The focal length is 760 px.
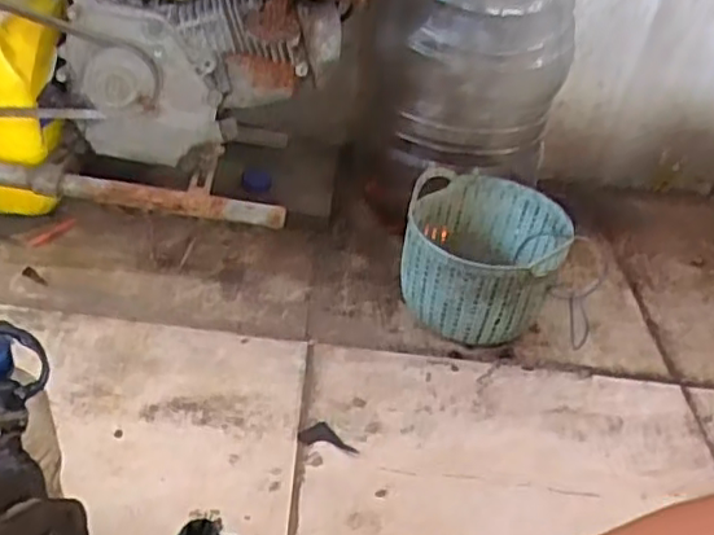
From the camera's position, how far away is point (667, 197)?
118.5cm

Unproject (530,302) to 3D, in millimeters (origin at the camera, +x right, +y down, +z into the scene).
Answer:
(182, 36, 817)

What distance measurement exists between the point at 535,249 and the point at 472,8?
0.27m

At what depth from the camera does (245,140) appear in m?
1.05

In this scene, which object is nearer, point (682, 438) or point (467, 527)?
point (467, 527)

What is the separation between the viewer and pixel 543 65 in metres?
0.86

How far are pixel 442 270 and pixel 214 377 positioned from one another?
25.5cm

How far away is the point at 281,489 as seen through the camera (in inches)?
26.26

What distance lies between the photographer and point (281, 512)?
648 millimetres

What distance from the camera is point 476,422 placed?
76.3 cm

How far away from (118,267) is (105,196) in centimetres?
10.0

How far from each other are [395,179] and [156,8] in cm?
40.2

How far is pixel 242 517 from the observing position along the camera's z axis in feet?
2.10

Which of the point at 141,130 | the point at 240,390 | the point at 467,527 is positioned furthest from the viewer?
the point at 141,130

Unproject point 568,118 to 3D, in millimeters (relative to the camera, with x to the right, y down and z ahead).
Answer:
(305, -216, 1112)

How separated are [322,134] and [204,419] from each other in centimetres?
56.8

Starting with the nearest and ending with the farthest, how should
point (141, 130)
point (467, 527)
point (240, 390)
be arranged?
1. point (467, 527)
2. point (240, 390)
3. point (141, 130)

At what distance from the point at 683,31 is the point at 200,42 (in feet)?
2.17

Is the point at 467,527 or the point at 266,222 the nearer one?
the point at 467,527

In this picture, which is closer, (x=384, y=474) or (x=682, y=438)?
(x=384, y=474)

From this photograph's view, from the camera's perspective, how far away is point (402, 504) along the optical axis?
673 mm

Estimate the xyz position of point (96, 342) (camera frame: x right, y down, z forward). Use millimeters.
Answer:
(-271, 78, 776)

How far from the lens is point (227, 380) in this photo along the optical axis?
2.491 feet
